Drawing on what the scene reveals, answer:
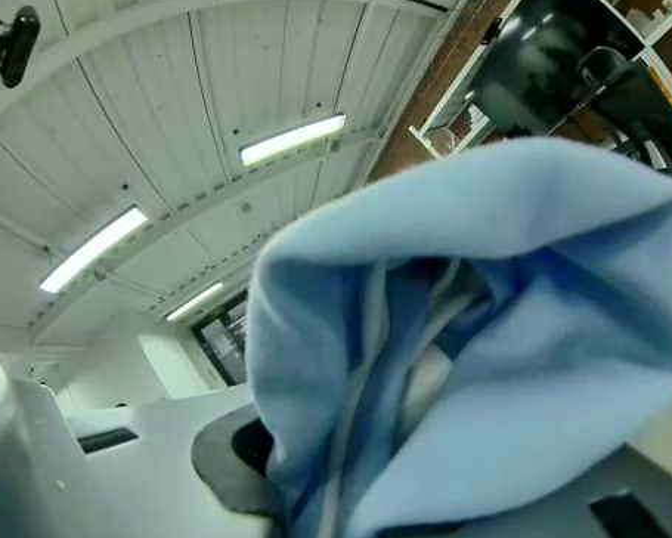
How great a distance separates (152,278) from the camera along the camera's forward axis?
9.907ft

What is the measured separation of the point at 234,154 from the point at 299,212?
2.364 m

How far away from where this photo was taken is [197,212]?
236.3 cm

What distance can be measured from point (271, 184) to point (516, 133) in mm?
3012

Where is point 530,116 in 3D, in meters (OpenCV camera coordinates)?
(1.423, -1.140, 1.095)

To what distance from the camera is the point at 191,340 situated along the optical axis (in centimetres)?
442.0

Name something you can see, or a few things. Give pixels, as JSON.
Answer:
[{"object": "cloth", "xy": [504, 331]}]

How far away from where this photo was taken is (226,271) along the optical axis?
4.201m

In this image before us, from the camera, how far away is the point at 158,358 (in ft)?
10.483

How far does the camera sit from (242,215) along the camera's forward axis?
3.350 metres

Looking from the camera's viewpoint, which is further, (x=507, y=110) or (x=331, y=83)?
(x=331, y=83)

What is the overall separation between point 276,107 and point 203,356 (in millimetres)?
4832

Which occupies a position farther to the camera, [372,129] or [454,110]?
[372,129]

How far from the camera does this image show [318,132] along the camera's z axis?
84.65 inches

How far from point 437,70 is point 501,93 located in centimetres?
131.2

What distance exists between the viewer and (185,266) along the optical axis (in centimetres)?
342.2

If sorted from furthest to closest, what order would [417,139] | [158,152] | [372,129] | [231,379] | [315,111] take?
1. [231,379]
2. [372,129]
3. [417,139]
4. [315,111]
5. [158,152]

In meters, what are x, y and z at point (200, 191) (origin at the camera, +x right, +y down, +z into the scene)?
(-1.588, -0.886, 2.331)
